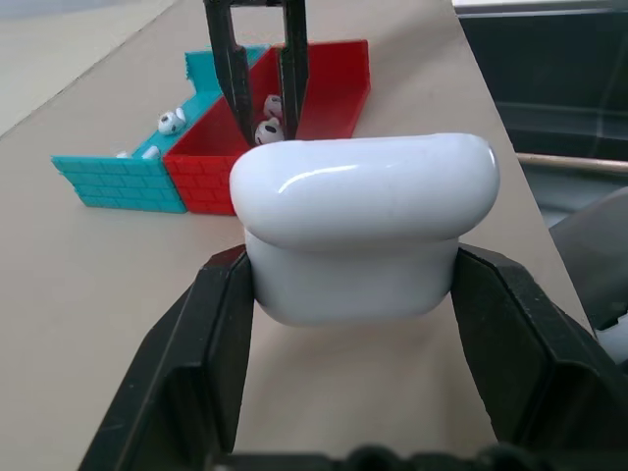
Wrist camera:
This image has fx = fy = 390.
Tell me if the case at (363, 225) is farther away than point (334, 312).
No
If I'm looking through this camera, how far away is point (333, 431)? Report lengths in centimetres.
10.6 cm
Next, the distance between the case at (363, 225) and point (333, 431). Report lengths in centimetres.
6.6 cm
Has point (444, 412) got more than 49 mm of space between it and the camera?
Yes
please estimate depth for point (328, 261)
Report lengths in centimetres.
8.4 cm
